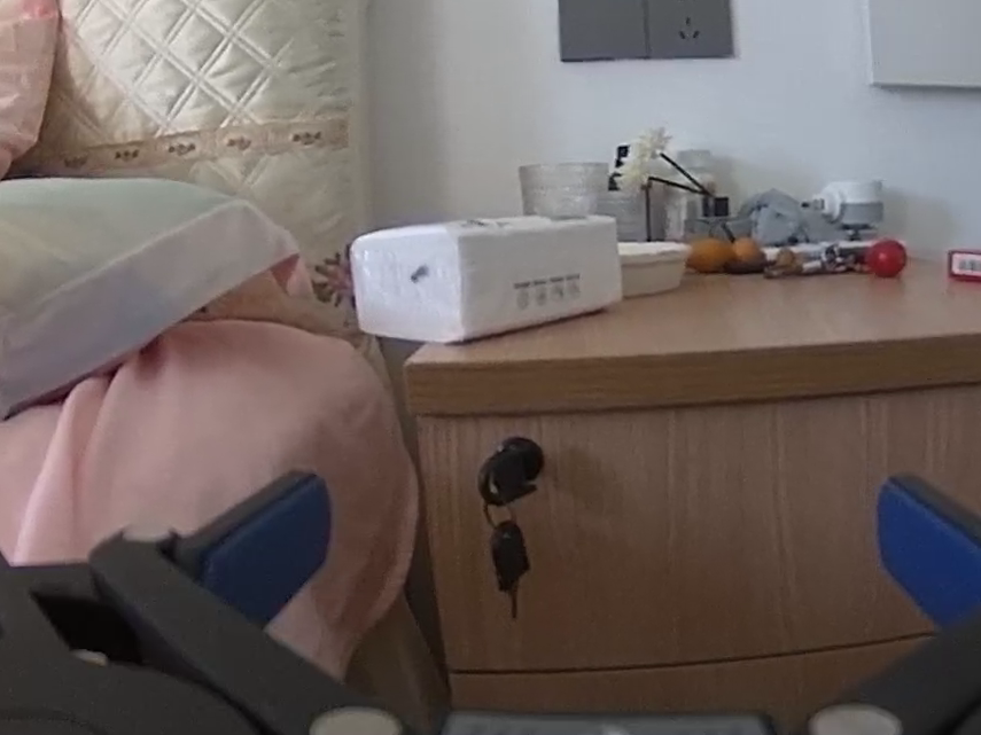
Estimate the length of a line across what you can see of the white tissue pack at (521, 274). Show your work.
Physical size ~ 16.0 cm
Edges: (354, 293), (620, 264)
Apparent size = sqrt((620 - 354)**2 + (293 - 264)**2) = 268 px
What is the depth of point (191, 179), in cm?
66.3
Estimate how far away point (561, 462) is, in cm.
39.6
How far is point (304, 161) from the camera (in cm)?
68.4
